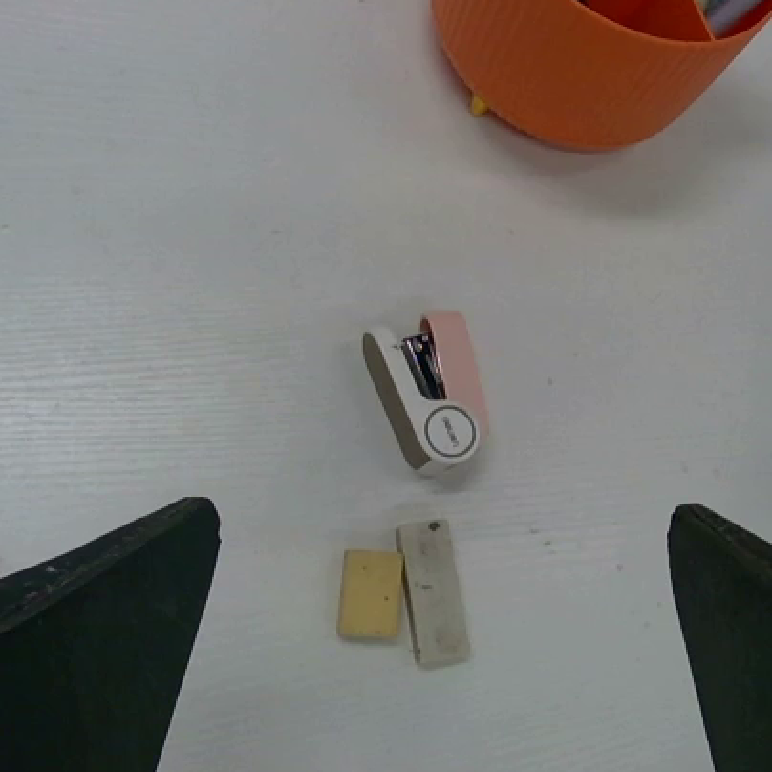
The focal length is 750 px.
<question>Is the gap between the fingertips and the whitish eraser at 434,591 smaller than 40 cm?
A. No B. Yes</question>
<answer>B</answer>
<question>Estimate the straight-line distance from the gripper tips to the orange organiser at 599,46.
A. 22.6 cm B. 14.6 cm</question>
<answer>A</answer>
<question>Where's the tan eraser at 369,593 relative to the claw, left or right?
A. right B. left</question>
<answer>B</answer>
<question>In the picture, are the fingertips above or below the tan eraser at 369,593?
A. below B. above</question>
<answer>B</answer>
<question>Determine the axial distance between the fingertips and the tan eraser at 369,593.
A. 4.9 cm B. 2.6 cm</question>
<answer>A</answer>
